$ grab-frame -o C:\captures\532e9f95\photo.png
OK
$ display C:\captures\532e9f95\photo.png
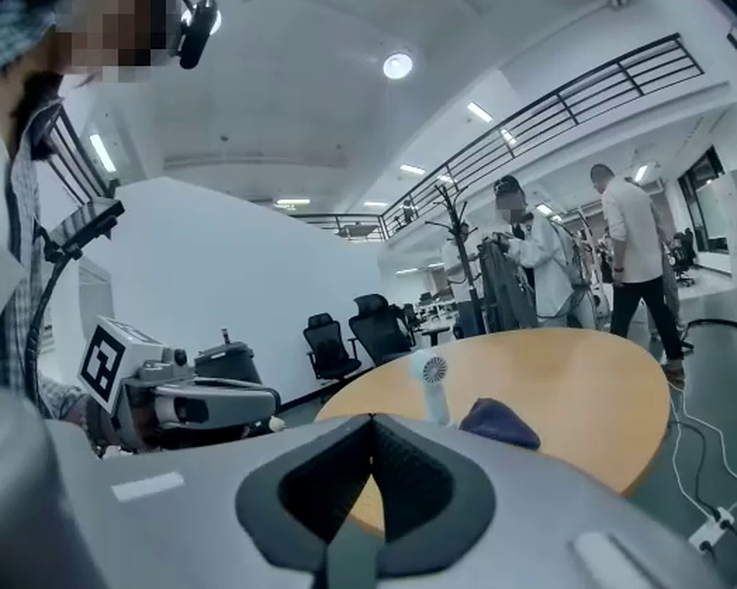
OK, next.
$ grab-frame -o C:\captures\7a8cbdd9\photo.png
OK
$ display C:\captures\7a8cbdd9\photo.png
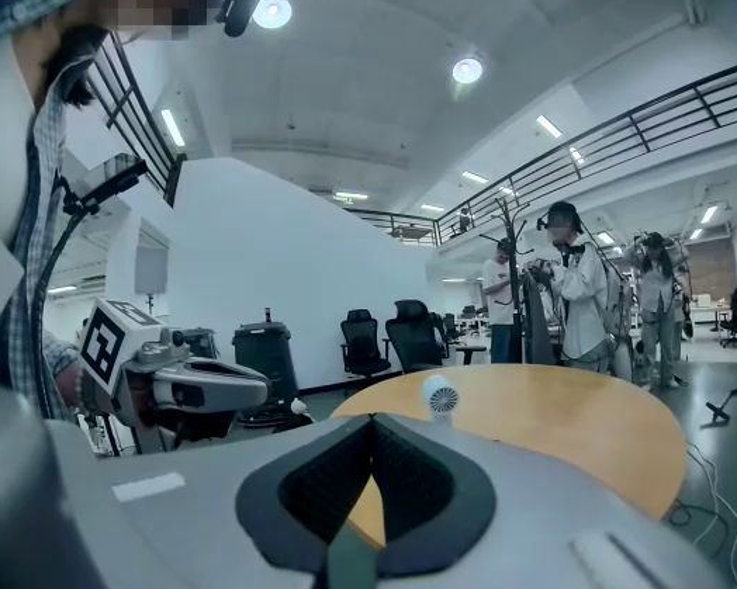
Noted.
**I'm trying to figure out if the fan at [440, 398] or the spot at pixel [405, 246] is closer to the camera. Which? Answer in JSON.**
{"answer": "fan at [440, 398]"}

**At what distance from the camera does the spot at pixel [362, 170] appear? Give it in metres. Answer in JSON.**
{"answer_m": 5.46}

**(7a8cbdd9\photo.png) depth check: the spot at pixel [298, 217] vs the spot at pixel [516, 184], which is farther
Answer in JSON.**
{"answer": "spot at pixel [516, 184]"}

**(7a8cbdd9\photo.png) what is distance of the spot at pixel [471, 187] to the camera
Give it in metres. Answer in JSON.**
{"answer_m": 5.71}

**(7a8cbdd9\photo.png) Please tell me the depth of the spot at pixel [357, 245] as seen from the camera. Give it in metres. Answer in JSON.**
{"answer_m": 3.06}

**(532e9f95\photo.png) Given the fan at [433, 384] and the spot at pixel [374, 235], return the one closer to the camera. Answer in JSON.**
{"answer": "fan at [433, 384]"}

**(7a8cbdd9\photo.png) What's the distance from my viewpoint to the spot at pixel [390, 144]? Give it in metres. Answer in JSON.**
{"answer_m": 4.56}

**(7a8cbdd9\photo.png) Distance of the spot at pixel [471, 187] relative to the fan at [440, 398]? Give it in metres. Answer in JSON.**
{"answer_m": 7.05}

